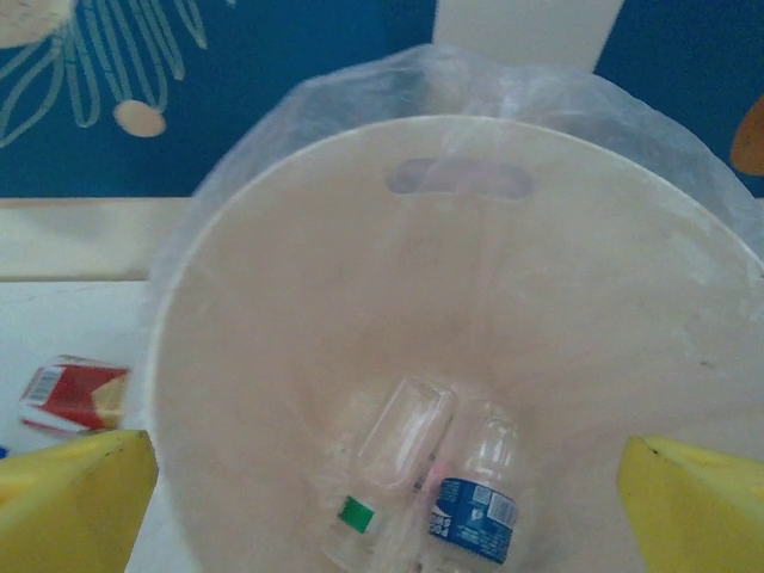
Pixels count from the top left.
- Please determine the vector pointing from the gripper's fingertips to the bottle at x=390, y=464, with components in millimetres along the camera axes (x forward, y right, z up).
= (322, 9, -125)
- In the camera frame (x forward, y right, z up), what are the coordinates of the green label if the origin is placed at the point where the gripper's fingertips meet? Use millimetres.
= (280, -22, -149)
